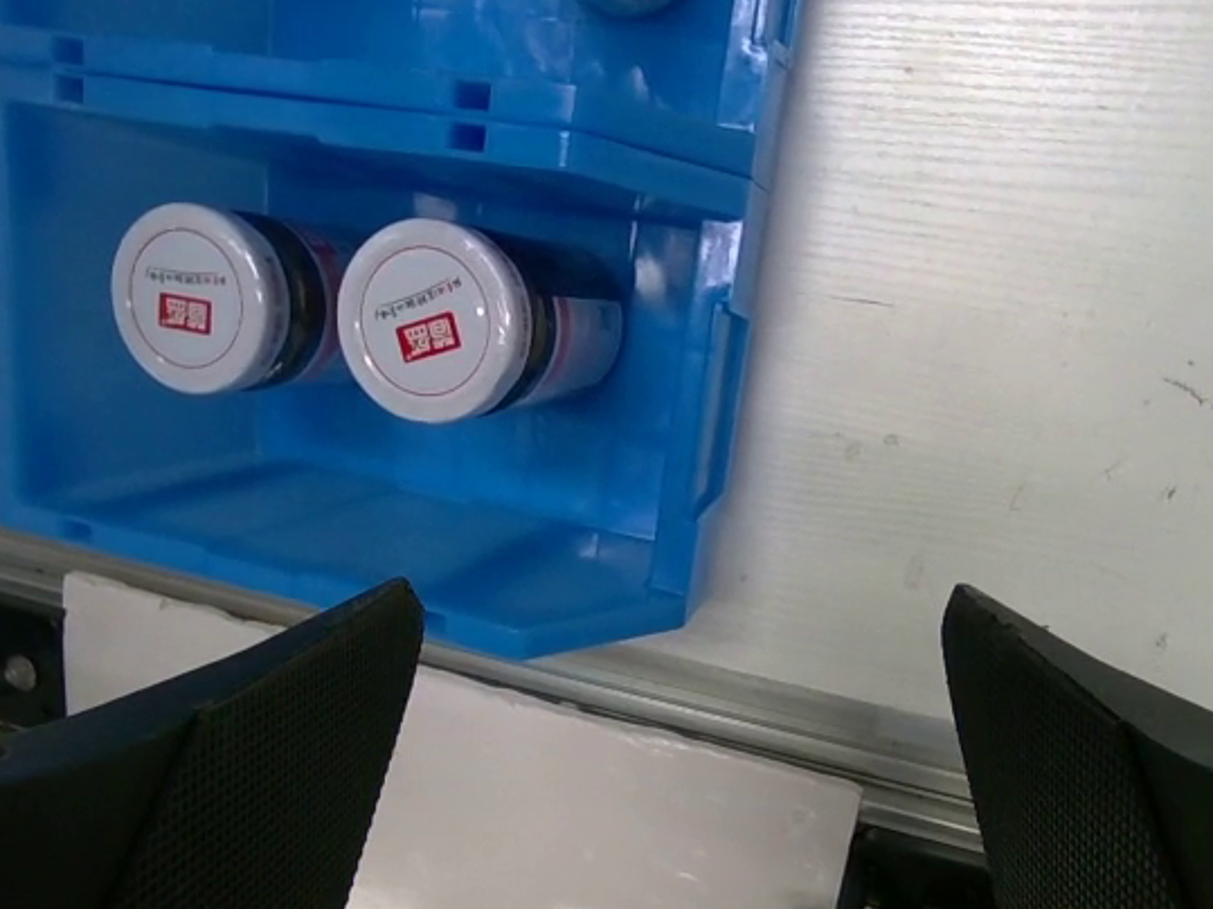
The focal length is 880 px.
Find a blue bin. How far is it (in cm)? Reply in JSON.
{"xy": [424, 30], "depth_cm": 34.5}
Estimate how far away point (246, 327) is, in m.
0.279
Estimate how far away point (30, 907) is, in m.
0.066
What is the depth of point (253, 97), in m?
0.247
